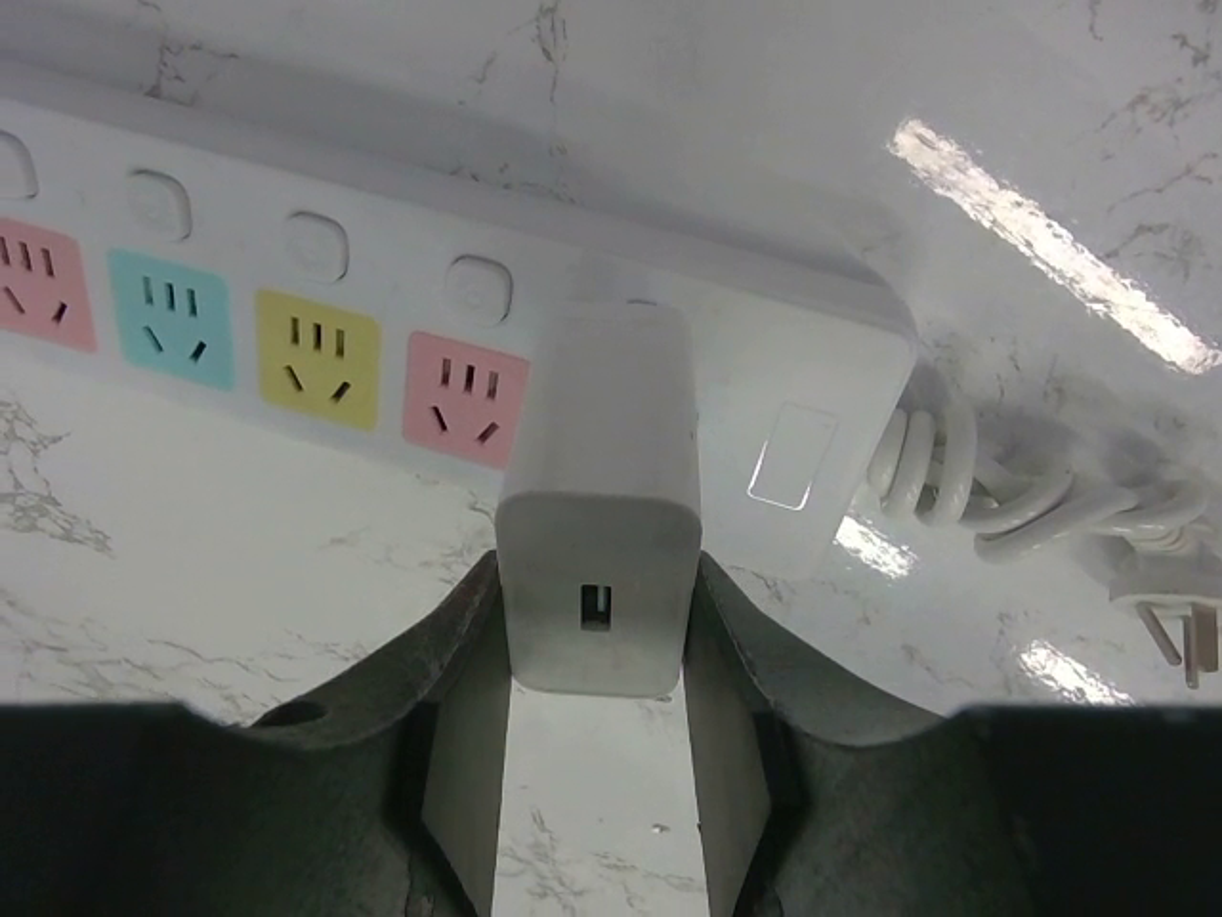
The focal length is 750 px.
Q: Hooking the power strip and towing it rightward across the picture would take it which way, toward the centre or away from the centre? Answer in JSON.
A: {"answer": "away from the centre"}
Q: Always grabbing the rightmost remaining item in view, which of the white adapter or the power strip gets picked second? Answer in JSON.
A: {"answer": "the white adapter"}
